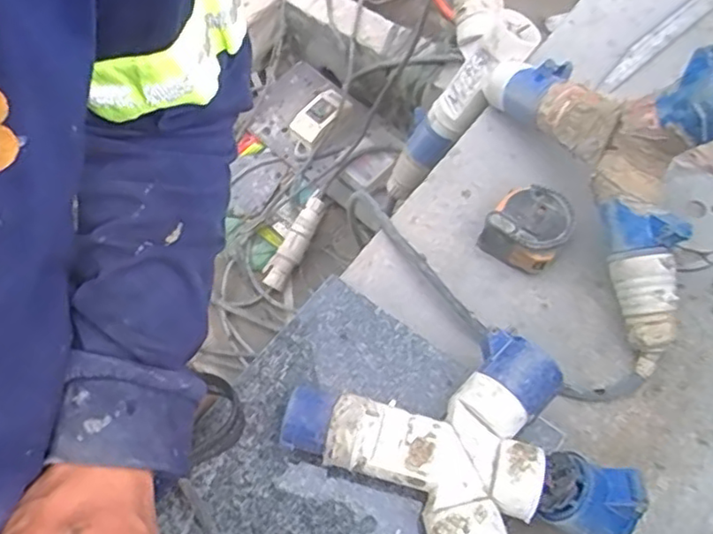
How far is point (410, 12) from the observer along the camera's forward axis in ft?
5.49

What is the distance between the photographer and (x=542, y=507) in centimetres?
42.0

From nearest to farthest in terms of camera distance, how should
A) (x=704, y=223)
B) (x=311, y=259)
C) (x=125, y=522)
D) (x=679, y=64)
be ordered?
(x=125, y=522)
(x=704, y=223)
(x=679, y=64)
(x=311, y=259)

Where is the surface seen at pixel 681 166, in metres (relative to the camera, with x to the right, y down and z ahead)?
(0.299, -0.093, 0.597)

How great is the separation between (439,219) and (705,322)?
0.24 metres

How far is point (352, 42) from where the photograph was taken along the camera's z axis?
1377 millimetres

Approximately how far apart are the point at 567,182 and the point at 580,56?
0.19 metres

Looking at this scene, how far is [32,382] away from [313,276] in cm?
107.7

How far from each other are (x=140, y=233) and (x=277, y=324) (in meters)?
0.98

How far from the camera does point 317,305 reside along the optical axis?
0.52m

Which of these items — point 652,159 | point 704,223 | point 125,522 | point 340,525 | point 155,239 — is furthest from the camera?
point 704,223

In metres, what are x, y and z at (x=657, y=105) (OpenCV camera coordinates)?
(0.219, -0.117, 0.471)

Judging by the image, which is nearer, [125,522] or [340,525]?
[125,522]

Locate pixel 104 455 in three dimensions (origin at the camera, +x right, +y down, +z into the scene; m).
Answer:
(-0.117, 0.087, 0.293)

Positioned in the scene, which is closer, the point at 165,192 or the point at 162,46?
the point at 162,46

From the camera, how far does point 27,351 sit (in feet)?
0.92

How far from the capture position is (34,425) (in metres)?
0.27

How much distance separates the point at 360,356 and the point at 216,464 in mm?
133

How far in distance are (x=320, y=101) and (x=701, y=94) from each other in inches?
42.16

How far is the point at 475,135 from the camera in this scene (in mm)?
643

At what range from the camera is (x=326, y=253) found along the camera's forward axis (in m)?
1.38

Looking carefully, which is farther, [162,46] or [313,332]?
[313,332]

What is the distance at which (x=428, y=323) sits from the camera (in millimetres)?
550
